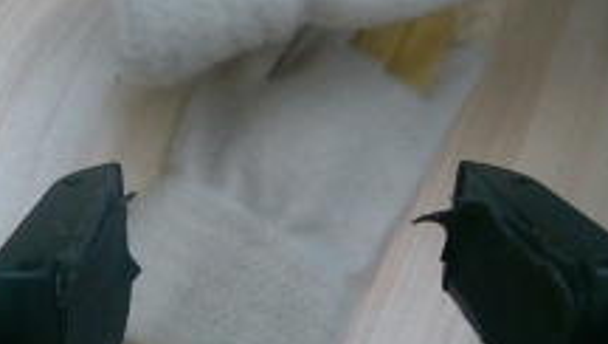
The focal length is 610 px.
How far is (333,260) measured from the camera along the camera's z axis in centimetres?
20.5

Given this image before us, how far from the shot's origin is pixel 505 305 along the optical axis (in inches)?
3.56

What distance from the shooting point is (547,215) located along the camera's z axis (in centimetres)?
9.1

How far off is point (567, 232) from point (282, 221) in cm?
13.0

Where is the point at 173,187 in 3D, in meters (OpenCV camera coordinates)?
(-0.045, 0.005, 0.207)

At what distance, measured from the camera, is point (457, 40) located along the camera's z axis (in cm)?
28.8

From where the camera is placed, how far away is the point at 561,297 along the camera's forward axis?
3.07 inches

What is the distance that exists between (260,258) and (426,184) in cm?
8.5

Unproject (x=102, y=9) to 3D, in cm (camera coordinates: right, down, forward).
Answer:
(-8.0, -6.4, 24.2)

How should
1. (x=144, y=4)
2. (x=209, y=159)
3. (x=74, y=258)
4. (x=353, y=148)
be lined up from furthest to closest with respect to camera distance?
(x=353, y=148) > (x=209, y=159) > (x=144, y=4) > (x=74, y=258)

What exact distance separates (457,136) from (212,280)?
5.07 inches

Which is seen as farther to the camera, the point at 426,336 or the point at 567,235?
the point at 426,336

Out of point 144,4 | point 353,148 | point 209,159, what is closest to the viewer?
point 144,4

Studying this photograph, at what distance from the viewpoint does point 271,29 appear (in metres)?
0.18

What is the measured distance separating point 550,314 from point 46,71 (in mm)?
198

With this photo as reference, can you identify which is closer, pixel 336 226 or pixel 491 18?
pixel 336 226

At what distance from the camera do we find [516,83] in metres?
0.29

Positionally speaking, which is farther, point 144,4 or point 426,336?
point 426,336

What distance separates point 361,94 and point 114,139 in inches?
3.99

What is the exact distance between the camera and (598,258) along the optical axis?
0.255 ft

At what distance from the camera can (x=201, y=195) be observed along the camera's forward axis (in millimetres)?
206

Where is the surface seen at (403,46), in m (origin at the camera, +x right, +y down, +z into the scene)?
(0.041, -0.052, 0.265)

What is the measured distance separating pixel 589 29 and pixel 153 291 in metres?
0.25
